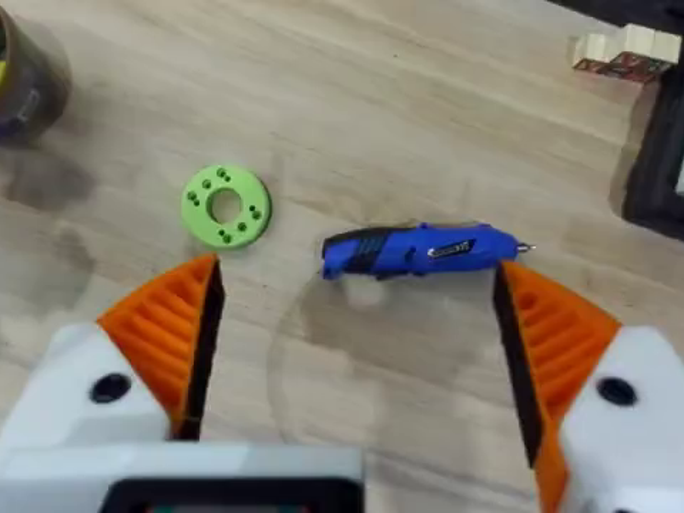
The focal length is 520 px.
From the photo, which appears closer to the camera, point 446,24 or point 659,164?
point 659,164

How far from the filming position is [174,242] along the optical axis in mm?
554

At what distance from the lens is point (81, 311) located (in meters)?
0.548

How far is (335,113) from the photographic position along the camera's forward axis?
0.567m

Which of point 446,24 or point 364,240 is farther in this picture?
point 446,24

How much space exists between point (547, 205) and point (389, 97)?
0.697 feet

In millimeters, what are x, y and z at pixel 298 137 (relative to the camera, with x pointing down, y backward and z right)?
(-129, -564, -47)

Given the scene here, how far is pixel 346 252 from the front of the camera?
523 mm

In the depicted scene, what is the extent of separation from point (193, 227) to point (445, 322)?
28.4 cm

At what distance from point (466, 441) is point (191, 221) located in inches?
14.57

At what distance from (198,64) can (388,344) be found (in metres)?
0.364

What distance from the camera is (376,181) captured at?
0.565 m

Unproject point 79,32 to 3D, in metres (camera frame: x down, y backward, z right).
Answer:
(-0.241, -0.561, -0.282)

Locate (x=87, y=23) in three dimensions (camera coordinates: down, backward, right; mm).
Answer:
(-251, -562, -273)

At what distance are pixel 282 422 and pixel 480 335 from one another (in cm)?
23.0

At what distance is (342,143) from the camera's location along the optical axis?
566 millimetres

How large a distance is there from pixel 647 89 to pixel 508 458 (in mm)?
443

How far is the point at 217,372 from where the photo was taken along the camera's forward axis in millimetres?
549

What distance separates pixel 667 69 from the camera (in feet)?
1.854

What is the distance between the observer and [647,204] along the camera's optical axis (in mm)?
526

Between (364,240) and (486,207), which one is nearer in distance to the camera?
(364,240)
